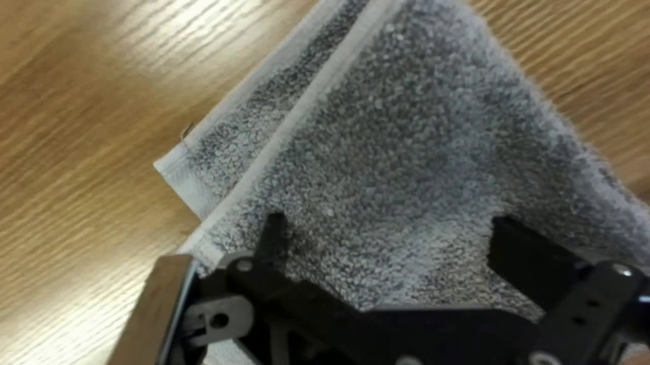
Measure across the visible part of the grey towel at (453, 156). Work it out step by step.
Actual size ≈ 16.2 cm
Edge pixels: (201, 143), (607, 165)
Size in pixels = sqrt((607 - 201)^2 + (165 - 143)^2) = 407 px
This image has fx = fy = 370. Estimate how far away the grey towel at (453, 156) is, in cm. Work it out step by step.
Distance from the camera = focal length * actual size / size in pixels = 370 * 16.2 / 407 = 14.7 cm
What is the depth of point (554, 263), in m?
0.118
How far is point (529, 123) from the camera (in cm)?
14.1
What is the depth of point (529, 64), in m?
0.144
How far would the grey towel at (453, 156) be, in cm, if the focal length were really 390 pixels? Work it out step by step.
Distance from the camera = focal length * actual size / size in pixels = 390 * 16.2 / 407 = 15.5 cm
